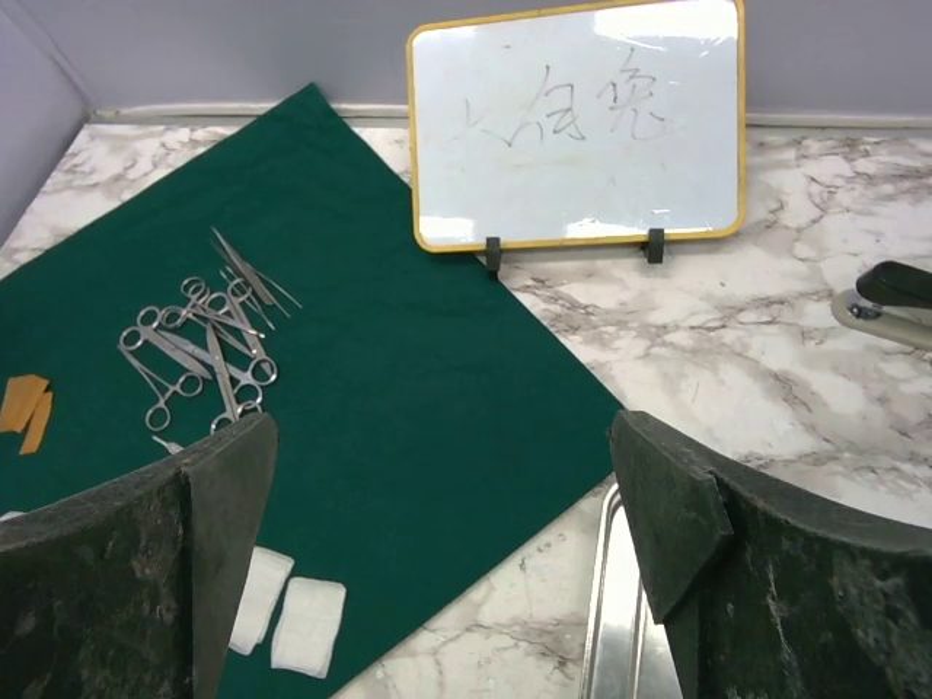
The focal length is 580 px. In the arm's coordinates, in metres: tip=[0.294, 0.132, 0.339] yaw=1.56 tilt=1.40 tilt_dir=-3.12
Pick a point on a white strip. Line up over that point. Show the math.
White strip: pixel (312, 615)
Spot straight below the gripper: (535, 586)
Offset right in the picture ≈ -0.173 m
Offset up in the picture ≈ -0.014 m
Picture right, in the arm's axes = (cos(yaw), sin(yaw)) = (cos(1.56), sin(1.56)) = (0.011, 1.000)
Picture up, in the arm's axes = (-sin(yaw), cos(yaw)) = (-1.000, 0.011)
Move = offset right · picture right + offset up · picture up = -0.173 · (0.011, 1.000) + (-0.014) · (-1.000, 0.011) = (0.012, -0.173) m
Goal = tip + move = (0.294, 0.132) + (0.012, -0.173) = (0.306, -0.041) m
Length of the move = √(0.012² + (-0.173)²) = 0.173 m
Lined up before the move (within 0.02 m)? 0.173 ≥ 0.02, so no
